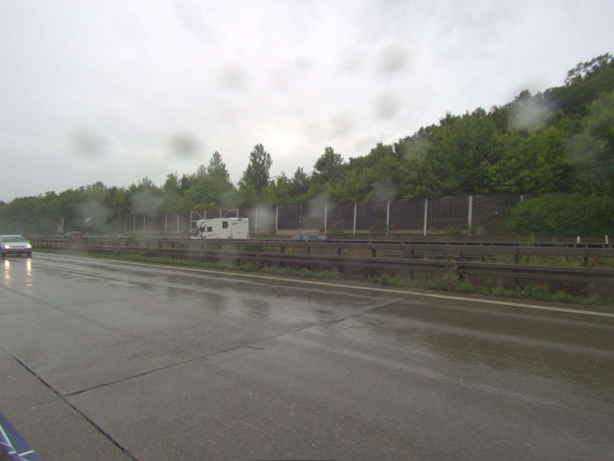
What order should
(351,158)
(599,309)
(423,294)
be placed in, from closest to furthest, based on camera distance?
(599,309), (423,294), (351,158)

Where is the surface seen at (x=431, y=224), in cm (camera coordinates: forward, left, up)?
(3620, -1171, 57)

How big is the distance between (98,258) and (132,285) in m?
14.8

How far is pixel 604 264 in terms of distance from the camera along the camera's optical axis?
8.61 meters

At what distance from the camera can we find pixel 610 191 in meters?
28.4

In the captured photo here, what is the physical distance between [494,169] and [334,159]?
26357 mm

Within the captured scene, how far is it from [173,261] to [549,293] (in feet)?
50.0

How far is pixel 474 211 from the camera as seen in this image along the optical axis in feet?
112

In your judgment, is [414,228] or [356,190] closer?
[414,228]

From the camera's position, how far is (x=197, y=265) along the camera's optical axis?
17.1m

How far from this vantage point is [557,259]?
9039 mm

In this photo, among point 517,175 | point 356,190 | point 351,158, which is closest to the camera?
point 517,175

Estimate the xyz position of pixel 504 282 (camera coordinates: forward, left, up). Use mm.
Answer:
(9618, -4895, -1250)

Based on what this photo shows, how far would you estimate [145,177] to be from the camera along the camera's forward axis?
250 ft

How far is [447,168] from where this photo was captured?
115 feet

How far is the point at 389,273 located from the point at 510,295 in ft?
12.9

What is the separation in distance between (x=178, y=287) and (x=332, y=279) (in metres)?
4.56

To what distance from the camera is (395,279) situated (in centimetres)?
1065

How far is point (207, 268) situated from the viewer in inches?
640

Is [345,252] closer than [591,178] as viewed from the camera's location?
Yes

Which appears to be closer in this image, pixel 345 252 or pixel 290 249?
pixel 345 252

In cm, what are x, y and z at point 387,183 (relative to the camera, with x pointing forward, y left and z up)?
(4010, -834, 476)

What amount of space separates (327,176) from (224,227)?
22.7 meters
